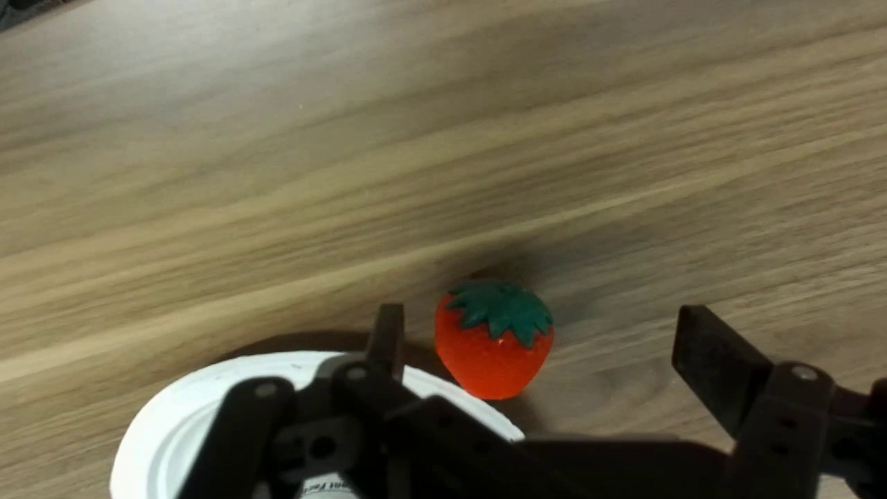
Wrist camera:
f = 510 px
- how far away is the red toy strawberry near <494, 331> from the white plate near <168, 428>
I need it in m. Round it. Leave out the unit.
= 0.16
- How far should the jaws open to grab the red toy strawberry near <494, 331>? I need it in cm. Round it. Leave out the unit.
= 4
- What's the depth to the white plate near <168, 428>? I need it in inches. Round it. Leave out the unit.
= 9
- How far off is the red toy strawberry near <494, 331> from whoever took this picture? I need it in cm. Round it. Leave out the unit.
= 18
